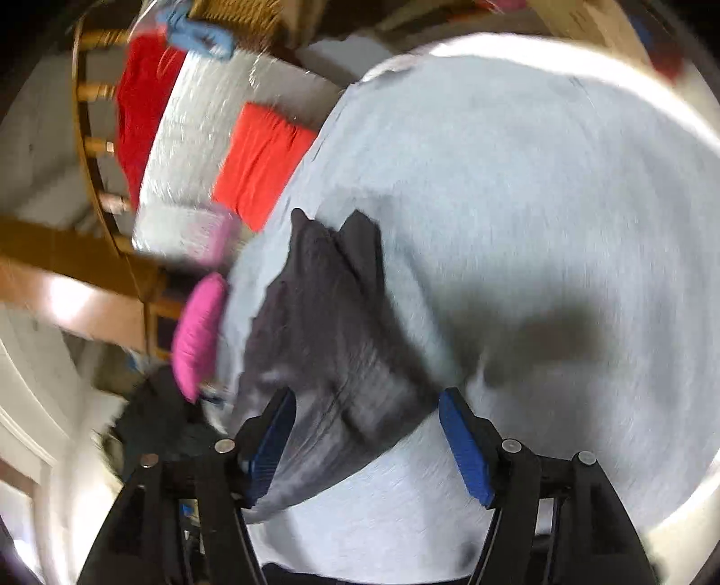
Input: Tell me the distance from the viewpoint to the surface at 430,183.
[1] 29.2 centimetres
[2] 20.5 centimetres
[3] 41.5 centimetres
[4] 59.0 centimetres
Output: 2
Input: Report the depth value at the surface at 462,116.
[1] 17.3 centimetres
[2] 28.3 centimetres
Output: 1
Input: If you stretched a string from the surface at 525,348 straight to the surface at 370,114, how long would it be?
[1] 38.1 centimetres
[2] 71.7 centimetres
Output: 1
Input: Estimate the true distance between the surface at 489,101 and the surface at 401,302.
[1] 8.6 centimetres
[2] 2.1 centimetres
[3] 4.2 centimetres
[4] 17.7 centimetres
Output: 4
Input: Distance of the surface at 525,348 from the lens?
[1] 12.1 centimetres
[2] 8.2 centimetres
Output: 1
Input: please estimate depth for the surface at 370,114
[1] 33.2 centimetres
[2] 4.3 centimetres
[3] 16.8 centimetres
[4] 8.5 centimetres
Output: 1
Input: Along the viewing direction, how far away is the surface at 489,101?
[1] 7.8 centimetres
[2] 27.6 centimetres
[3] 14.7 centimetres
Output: 3
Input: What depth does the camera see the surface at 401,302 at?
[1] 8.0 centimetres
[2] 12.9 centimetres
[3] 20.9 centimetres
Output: 3
